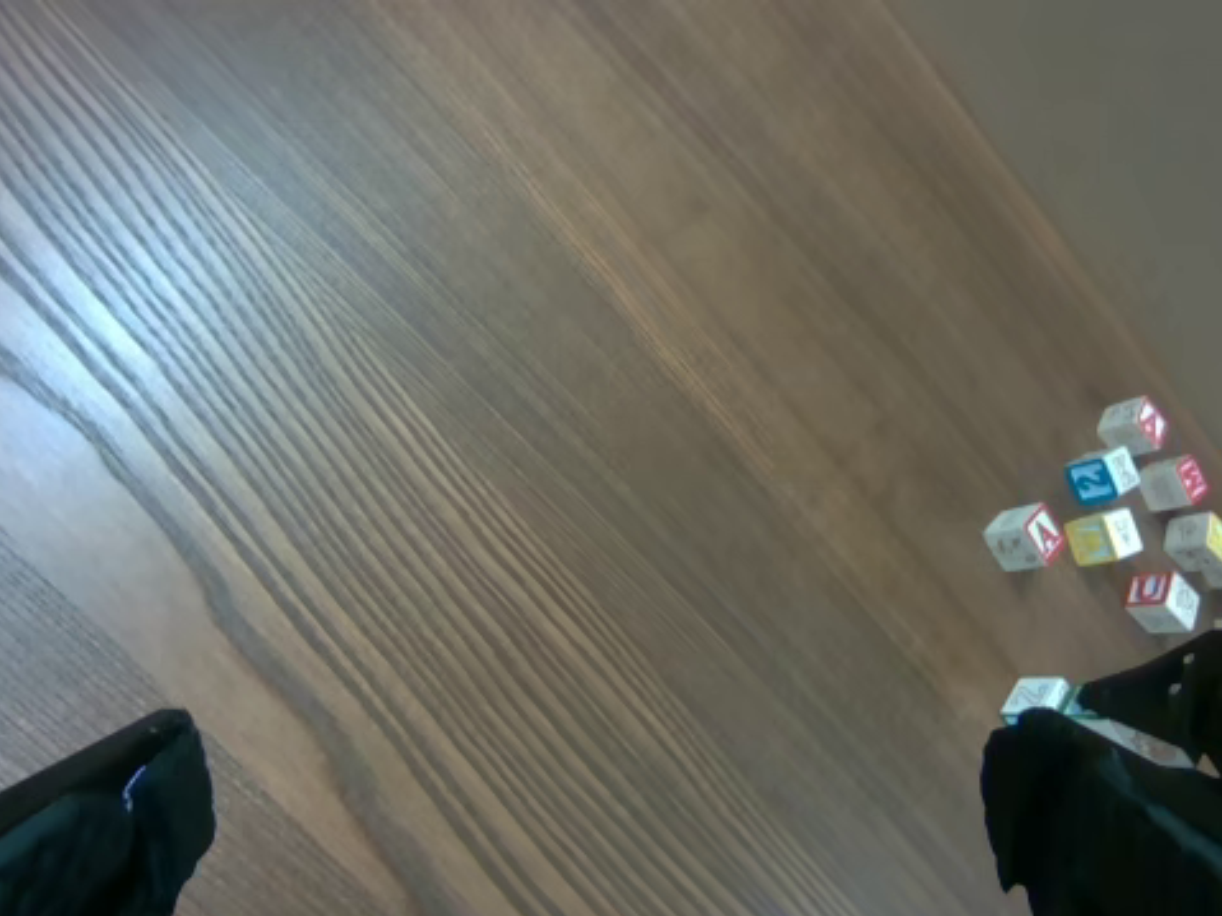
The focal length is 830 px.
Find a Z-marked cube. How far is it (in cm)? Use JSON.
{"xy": [1021, 534], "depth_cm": 50.3}
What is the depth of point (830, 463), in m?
0.477
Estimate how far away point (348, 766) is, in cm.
32.2
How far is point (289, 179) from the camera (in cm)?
37.0
